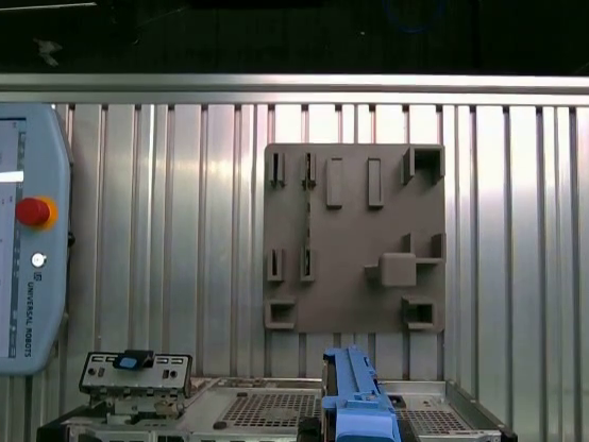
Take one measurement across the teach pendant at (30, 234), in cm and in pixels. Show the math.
Real size ~ 29.3 cm
Endpoints: (30, 103), (30, 374)
Apparent size = 374 - 103 = 271 px
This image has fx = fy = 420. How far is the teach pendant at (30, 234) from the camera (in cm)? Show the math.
Depth = focal length * real size / apparent size = 420 * 29.3 / 271 = 45.4 cm
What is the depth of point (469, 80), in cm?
49.6
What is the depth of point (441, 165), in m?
0.450
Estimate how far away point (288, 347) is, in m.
0.484
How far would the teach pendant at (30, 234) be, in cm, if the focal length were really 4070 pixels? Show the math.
Depth = focal length * real size / apparent size = 4070 * 29.3 / 271 = 440.0 cm
